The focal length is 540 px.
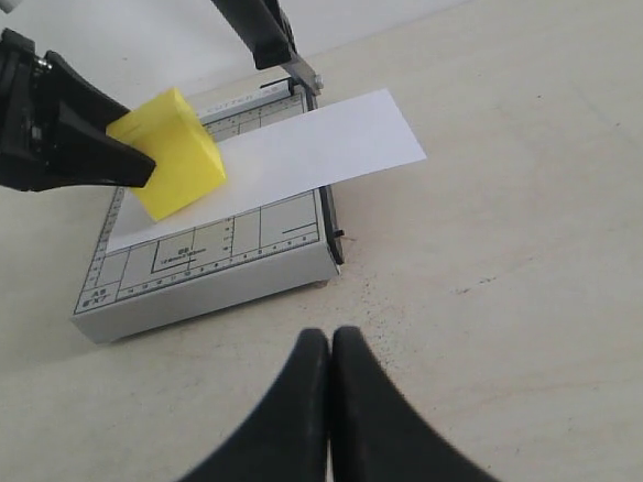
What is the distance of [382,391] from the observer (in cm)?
9.0

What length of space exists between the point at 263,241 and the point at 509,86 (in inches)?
10.20

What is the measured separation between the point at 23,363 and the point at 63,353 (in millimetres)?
34

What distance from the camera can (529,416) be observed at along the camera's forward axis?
0.859ft

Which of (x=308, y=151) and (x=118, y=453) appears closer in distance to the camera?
(x=118, y=453)

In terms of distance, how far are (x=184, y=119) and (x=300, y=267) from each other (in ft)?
0.440

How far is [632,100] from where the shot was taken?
394mm

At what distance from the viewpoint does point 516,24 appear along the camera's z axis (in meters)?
0.529

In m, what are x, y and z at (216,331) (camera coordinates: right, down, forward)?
(-0.070, 0.061, 0.369)

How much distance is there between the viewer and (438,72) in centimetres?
51.3

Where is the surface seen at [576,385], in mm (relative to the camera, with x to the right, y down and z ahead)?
(123, 70, 265)

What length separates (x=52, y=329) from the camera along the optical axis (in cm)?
42.8

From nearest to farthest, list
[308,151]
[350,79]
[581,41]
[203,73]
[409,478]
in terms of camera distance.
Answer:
[409,478]
[308,151]
[581,41]
[350,79]
[203,73]

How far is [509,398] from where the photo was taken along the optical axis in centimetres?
27.1

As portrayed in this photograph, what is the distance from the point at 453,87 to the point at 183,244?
0.278 meters

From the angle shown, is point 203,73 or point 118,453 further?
point 203,73

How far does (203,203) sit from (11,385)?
18.6 centimetres

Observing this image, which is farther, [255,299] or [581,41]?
[581,41]

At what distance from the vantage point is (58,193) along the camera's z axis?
589mm

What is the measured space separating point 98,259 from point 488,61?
1.238ft

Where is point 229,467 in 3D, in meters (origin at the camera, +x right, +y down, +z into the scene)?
(-0.011, 0.028, 0.069)

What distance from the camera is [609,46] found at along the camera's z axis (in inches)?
17.78

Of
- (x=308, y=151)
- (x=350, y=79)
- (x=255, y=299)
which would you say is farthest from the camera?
(x=350, y=79)
